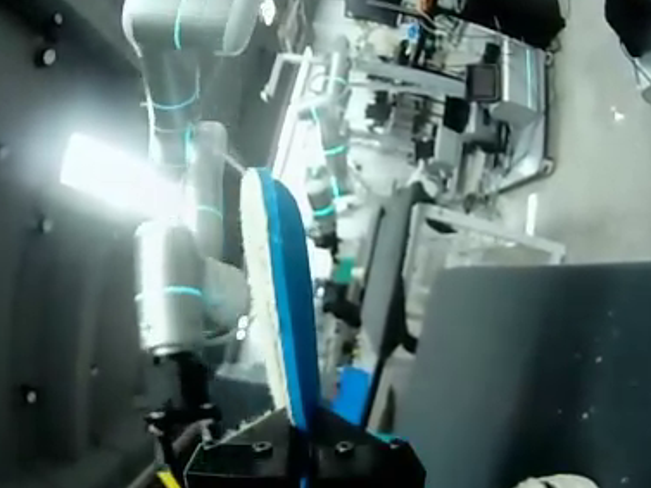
Behind pixel (187, 45), at a greater camera distance, sits pixel (73, 93), by 158 centimeters.
The picture puts pixel (30, 266) at a depth of 199 centimeters.
Between pixel (49, 275) and pixel (403, 231), the one that comes first in depth is pixel (403, 231).
